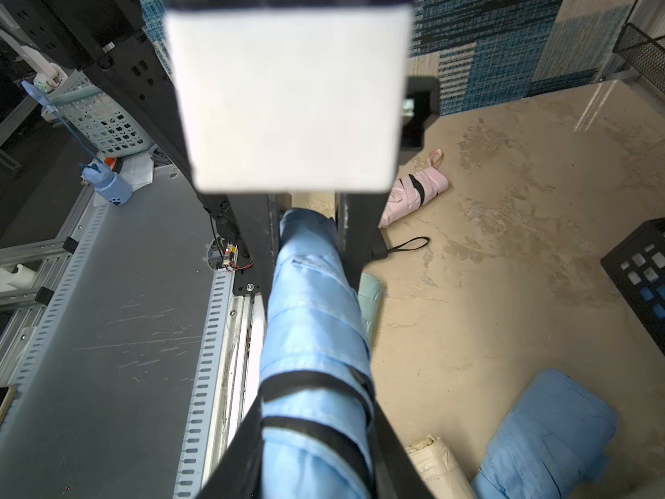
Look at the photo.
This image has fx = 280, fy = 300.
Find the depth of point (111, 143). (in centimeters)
About 70.3 centimeters

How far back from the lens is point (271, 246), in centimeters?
About 11.0 centimeters

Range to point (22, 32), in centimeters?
About 22.2 centimeters

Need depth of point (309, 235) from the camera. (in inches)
About 4.3 inches

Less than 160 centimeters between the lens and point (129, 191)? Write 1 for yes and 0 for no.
1

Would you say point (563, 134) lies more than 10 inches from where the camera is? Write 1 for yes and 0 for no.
1

